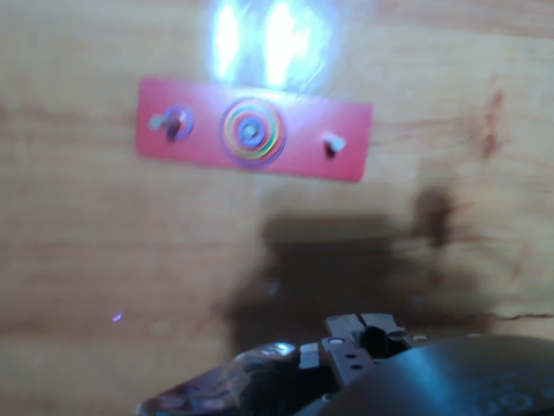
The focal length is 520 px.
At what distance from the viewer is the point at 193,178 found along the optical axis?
1.318ft

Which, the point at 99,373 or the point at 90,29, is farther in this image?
the point at 99,373

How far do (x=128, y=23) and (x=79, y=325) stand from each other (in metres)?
0.24

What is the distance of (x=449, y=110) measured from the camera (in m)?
0.41

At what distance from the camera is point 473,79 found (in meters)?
0.40

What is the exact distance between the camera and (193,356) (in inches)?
16.43

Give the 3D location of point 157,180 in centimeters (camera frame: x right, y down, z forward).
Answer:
(-9.2, -2.1, 40.3)

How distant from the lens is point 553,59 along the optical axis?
397mm

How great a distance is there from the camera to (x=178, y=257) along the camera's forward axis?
40.9 centimetres

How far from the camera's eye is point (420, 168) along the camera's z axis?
0.41 metres

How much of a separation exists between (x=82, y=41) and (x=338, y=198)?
22.6cm

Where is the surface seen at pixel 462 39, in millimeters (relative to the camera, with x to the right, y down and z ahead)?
(139, -126, 396)

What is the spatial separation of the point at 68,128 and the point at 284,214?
177 mm

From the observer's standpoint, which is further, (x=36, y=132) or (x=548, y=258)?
(x=548, y=258)

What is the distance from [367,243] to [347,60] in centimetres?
14.1

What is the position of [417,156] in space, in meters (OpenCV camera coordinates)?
(0.109, -0.040, 0.410)

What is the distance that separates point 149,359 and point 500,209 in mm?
304

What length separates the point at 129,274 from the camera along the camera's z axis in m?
0.41

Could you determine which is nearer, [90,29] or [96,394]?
[90,29]

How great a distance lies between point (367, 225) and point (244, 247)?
98mm

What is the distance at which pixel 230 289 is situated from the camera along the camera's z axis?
41.2 centimetres
